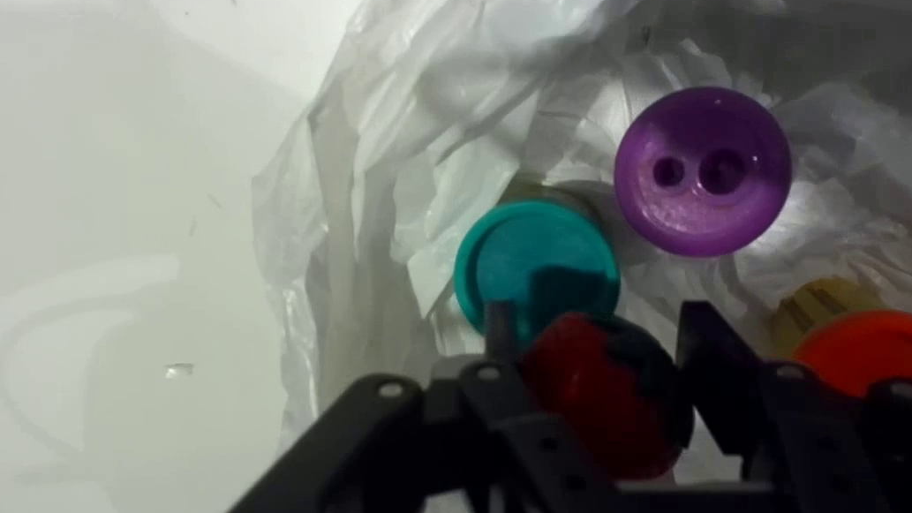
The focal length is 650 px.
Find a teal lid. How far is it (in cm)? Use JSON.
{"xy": [537, 262], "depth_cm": 19.7}
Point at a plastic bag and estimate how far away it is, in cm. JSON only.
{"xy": [540, 28], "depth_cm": 15.5}
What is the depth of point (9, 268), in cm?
31.0
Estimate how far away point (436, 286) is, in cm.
21.6
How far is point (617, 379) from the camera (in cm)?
14.5
